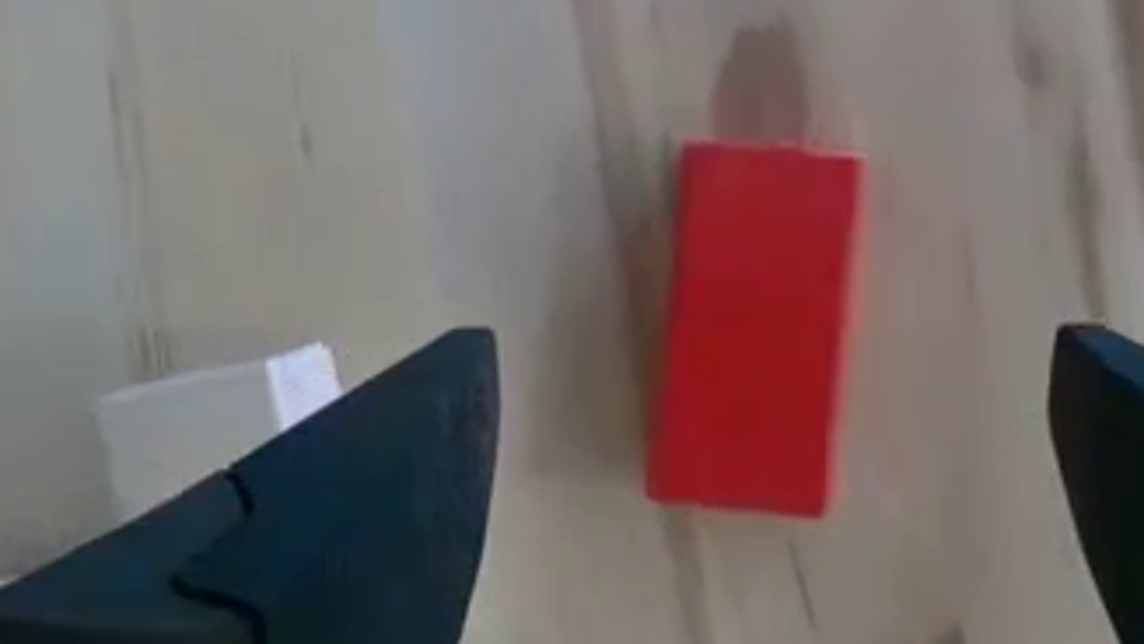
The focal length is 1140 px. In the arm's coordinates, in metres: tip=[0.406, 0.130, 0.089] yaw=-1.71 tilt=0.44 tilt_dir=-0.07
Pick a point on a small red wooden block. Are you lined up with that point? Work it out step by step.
Small red wooden block: pixel (753, 323)
Where the gripper would land: (758, 327)
Gap right in the picture ≈ 0.000 m
Gap up in the picture ≈ 0.001 m
Picture right, in the arm's axes = (cos(yaw), sin(yaw)) = (cos(-1.71), sin(-1.71)) = (-0.139, -0.990)
Picture up, in the arm's axes = (-sin(yaw), cos(yaw)) = (0.990, -0.139)
Move = gap right * picture right + gap up * picture up = 0.000 * (-0.139, -0.990) + 0.001 * (0.990, -0.139) = (0.001, 0.000) m
Goal = tip + move = (0.406, 0.130) + (0.001, 0.000) = (0.407, 0.130) m
Length of the move = sqrt(0.001^2 + 0.000^2) = 0.001 m
Lined up (within 0.02 m)? 0.001 < 0.02, so yes
